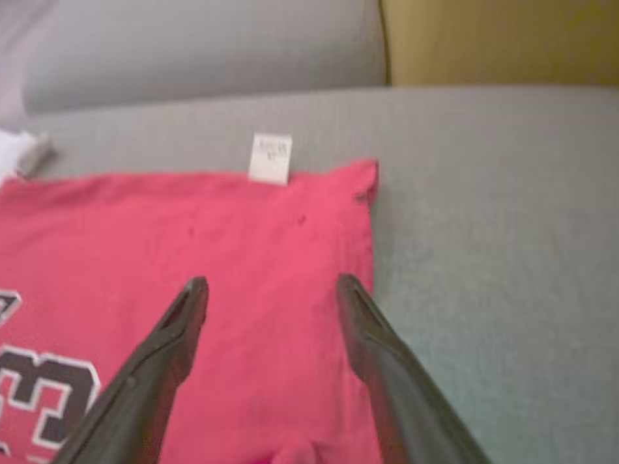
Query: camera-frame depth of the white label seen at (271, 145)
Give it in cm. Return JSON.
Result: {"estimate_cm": 21.3}
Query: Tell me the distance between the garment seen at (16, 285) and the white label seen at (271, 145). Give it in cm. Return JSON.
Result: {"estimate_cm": 19.2}
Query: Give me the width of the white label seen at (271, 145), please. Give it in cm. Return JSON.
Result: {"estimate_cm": 2.5}
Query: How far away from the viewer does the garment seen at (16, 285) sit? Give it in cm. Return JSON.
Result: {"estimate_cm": 20.8}
